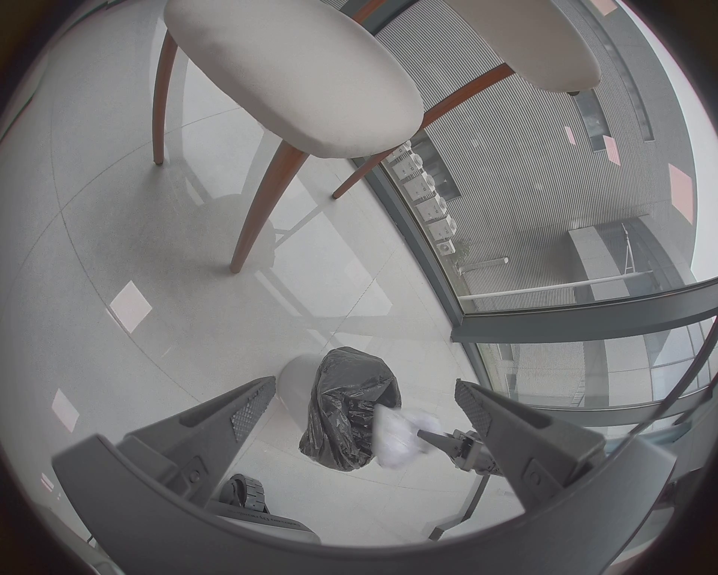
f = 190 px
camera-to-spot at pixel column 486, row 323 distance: 973 millimeters.
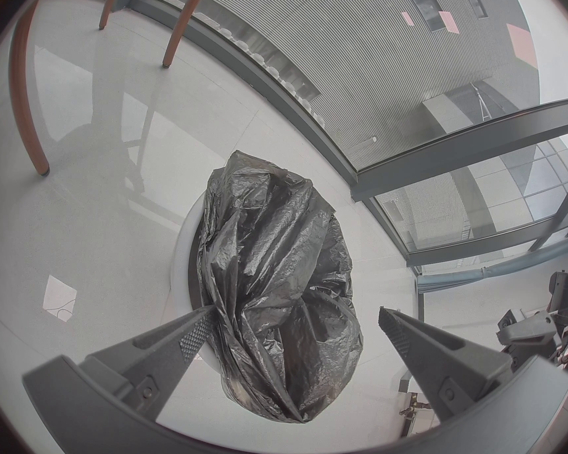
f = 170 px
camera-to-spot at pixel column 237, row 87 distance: 498 millimeters.
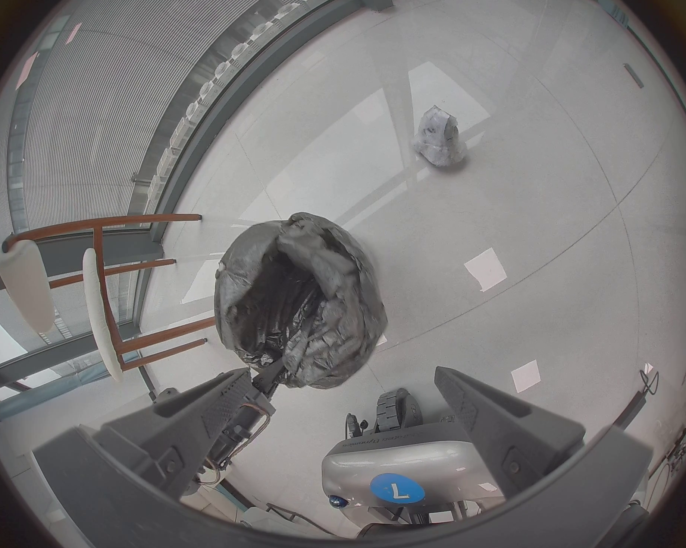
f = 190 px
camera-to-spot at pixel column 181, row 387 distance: 1068 millimeters.
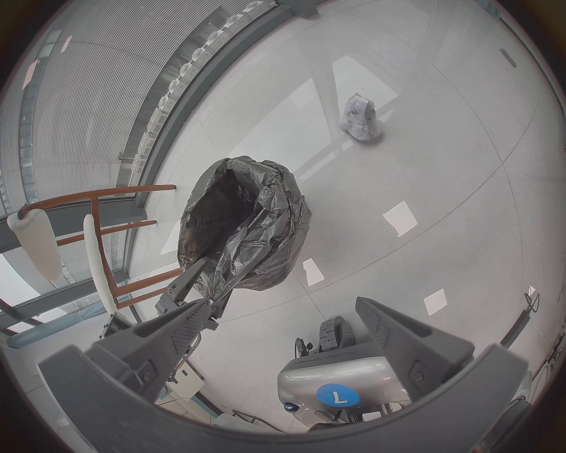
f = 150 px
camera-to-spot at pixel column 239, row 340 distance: 666 millimeters.
